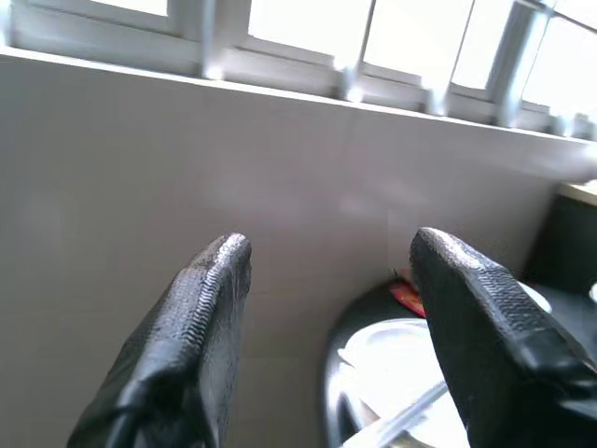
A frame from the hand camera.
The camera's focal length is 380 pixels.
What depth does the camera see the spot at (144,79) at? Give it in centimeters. 29.3 cm.
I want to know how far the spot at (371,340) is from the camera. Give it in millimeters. Somewhere near 419 mm.
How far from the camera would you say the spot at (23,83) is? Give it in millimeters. The depth is 271 mm.
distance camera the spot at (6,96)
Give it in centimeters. The spot at (6,96) sits about 27.1 cm away.
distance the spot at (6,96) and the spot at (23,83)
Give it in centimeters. It comes to 1.6 cm.
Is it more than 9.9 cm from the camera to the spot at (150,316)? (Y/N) N
